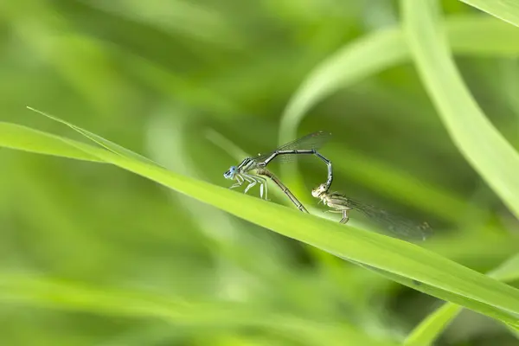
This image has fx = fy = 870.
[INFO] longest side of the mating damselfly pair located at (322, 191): 5 cm
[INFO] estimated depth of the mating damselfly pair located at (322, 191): 20 cm
